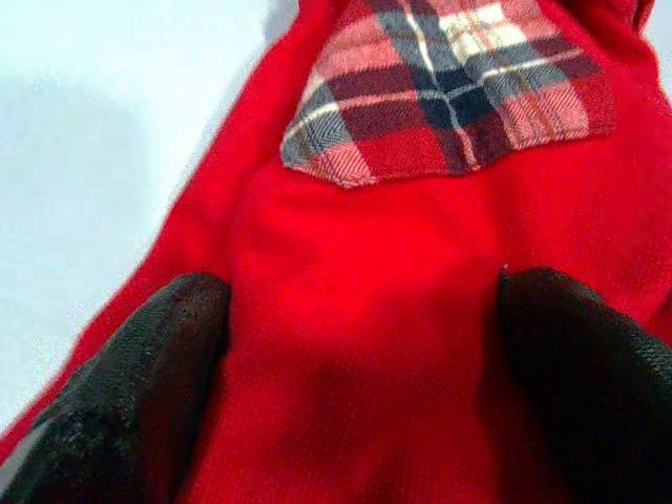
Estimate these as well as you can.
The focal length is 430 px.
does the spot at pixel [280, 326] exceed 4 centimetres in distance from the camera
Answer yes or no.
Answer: yes
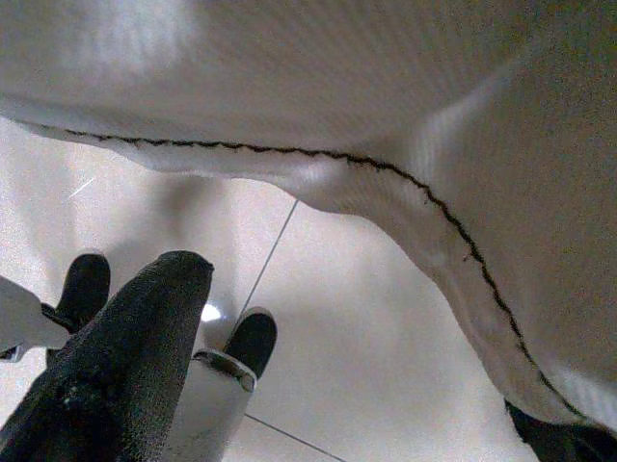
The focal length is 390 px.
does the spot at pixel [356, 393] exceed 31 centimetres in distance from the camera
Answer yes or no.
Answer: yes
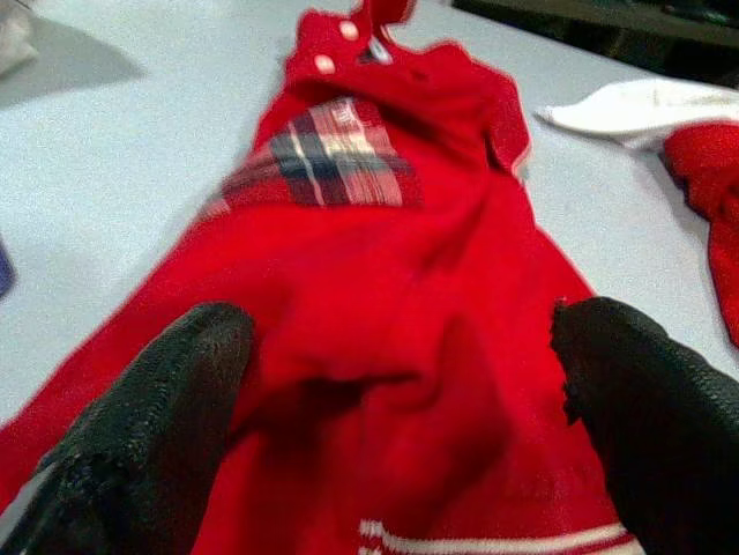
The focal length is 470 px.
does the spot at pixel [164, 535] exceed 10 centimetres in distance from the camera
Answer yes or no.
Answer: no
